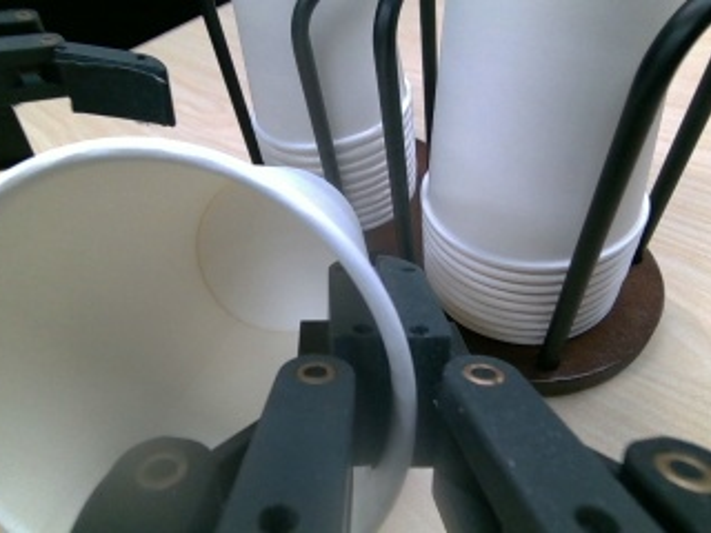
How far from the camera would you say the spot at pixel 98,249 is?
(A) 103mm (B) 48mm
(A) 103mm
Tell me the distance from the camera to the spot at pixel 238,369.
(A) 276mm (B) 152mm (C) 84mm (D) 47mm
(B) 152mm
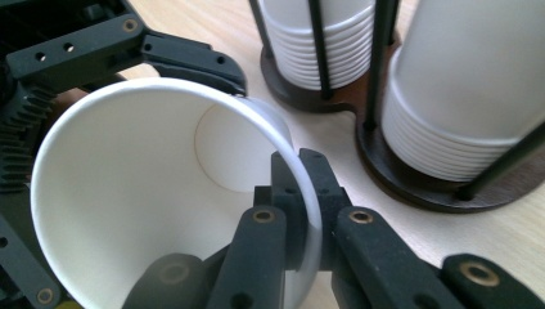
How far from the camera would you say the spot at pixel 49,225 is?
(A) 158mm (B) 308mm (C) 42mm (D) 81mm
(D) 81mm
Tell me the distance from the camera to the spot at pixel 284,97.
(A) 134mm (B) 208mm
(B) 208mm
